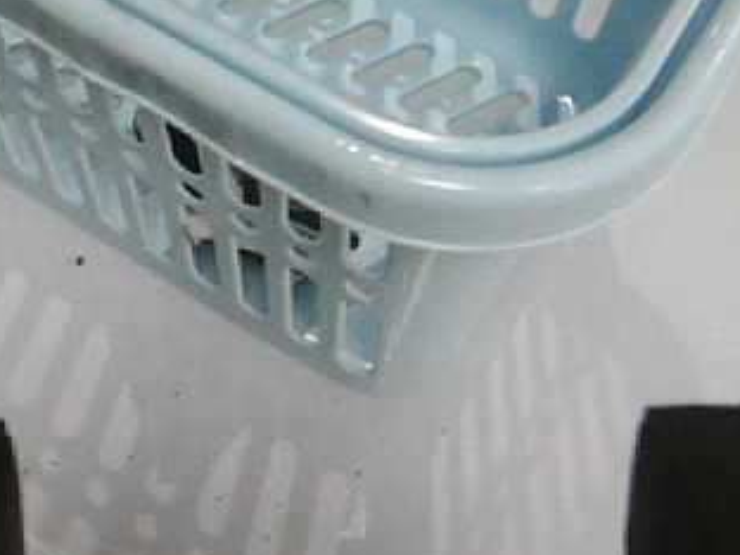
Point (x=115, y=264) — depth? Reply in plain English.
The camera sees point (x=115, y=264) at a depth of 0.420 metres.
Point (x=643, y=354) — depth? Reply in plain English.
The camera sees point (x=643, y=354) at a depth of 0.427 metres.
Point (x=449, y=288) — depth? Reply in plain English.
The camera sees point (x=449, y=288) at a depth of 0.313 metres.
